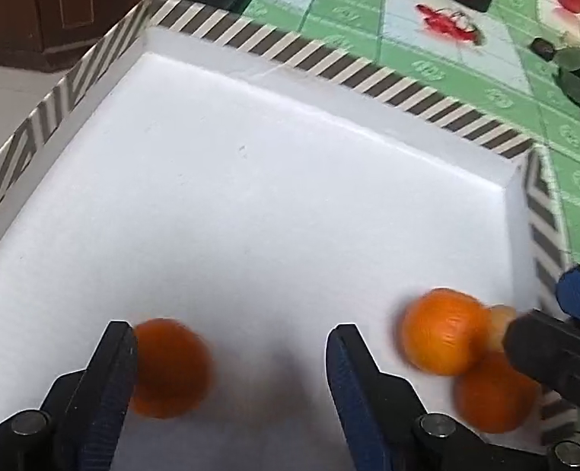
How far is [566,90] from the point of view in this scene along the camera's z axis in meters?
0.36

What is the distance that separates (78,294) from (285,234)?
3.40 inches

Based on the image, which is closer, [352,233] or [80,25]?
[352,233]

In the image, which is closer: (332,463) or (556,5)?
(332,463)

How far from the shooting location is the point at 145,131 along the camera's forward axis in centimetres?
20.5

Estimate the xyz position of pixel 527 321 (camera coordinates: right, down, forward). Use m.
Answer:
(0.068, 0.024, 0.119)

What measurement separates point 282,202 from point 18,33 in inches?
56.38

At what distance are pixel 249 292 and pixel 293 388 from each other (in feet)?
0.13

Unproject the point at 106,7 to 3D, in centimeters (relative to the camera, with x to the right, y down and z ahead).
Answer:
(-56.1, -72.6, 127.5)

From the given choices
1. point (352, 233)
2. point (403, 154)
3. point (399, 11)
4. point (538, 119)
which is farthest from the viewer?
point (399, 11)

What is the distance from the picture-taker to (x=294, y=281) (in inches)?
7.21

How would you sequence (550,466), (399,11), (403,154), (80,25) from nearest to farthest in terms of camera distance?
(550,466) < (403,154) < (399,11) < (80,25)

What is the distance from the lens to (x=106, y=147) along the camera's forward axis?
19.3cm

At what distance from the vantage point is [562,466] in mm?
67

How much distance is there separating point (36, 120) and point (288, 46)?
0.424 ft

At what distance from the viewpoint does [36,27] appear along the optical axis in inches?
46.39

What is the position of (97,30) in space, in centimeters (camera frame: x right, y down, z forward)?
(-61.4, -67.4, 133.7)

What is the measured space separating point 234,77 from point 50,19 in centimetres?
131.8

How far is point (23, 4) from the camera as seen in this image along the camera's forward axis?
3.649ft

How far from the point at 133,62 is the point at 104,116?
4.2 centimetres

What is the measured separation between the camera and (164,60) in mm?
235

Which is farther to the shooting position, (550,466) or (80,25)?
(80,25)

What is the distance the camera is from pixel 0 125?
3.781 feet
